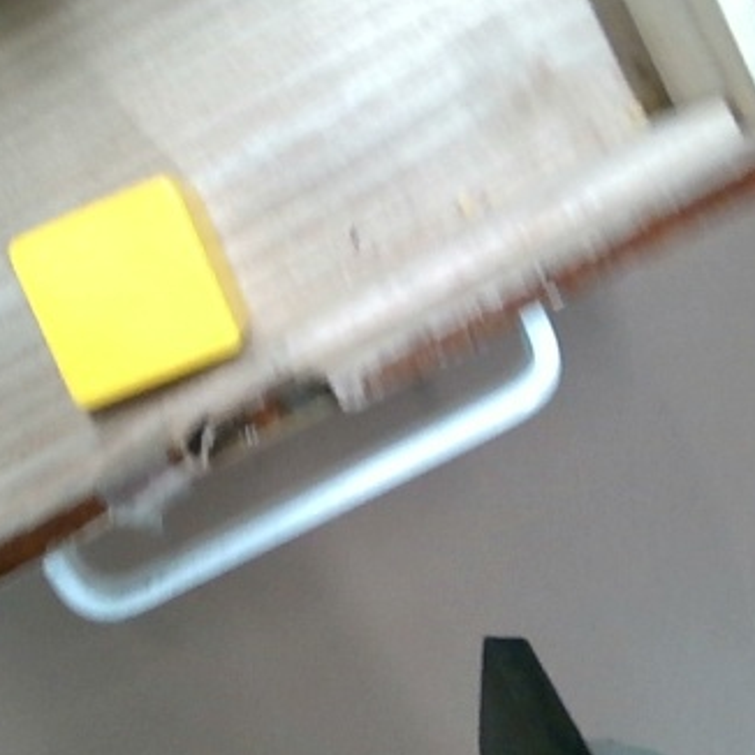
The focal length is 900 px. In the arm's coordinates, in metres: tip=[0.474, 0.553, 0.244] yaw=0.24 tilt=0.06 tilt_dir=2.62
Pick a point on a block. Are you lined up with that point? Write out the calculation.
Block: pixel (123, 288)
Going straight down, the gripper lands at: (261, 508)
Error right in the image ~ -0.035 m
Error up in the image ~ 0.065 m
Image right, in the arm's axes = (cos(yaw), sin(yaw)) = (cos(0.24), sin(0.24)) = (0.971, 0.238)
Image up, in the arm's axes = (-sin(yaw), cos(yaw)) = (-0.238, 0.971)
Move = error right * image right + error up * image up = -0.035 * (0.971, 0.238) + 0.065 * (-0.238, 0.971) = (-0.049, 0.055) m
Target = tip + move = (0.474, 0.553) + (-0.049, 0.055) = (0.425, 0.608) m
Length of the move = sqrt((-0.049)**2 + 0.055**2) = 0.074 m
Lined up (within 0.02 m)? 0.074 >= 0.02, so no
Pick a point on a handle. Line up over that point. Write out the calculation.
Handle: pixel (334, 492)
Going straight down, the gripper lands at: (261, 508)
Error right in the image ~ 0.022 m
Error up in the image ~ 0.004 m
Image right, in the arm's axes = (cos(yaw), sin(yaw)) = (cos(0.24), sin(0.24)) = (0.971, 0.238)
Image up, in the arm's axes = (-sin(yaw), cos(yaw)) = (-0.238, 0.971)
Move = error right * image right + error up * image up = 0.022 * (0.971, 0.238) + 0.004 * (-0.238, 0.971) = (0.020, 0.009) m
Target = tip + move = (0.474, 0.553) + (0.020, 0.009) = (0.494, 0.562) m
Length of the move = sqrt(0.020**2 + 0.009**2) = 0.022 m
Lined up before the move (within 0.02 m)? 0.022 >= 0.02, so no
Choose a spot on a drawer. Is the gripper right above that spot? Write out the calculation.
Drawer: pixel (350, 52)
Going straight down, the gripper lands at: (261, 508)
Error right in the image ~ 0.027 m
Error up in the image ~ 0.136 m
Image right, in the arm's axes = (cos(yaw), sin(yaw)) = (cos(0.24), sin(0.24)) = (0.971, 0.238)
Image up, in the arm's axes = (-sin(yaw), cos(yaw)) = (-0.238, 0.971)
Move = error right * image right + error up * image up = 0.027 * (0.971, 0.238) + 0.136 * (-0.238, 0.971) = (-0.006, 0.138) m
Target = tip + move = (0.474, 0.553) + (-0.006, 0.138) = (0.468, 0.691) m
Length of the move = sqrt((-0.006)**2 + 0.138**2) = 0.138 m
Lined up (within 0.02 m)? 0.138 >= 0.02, so no
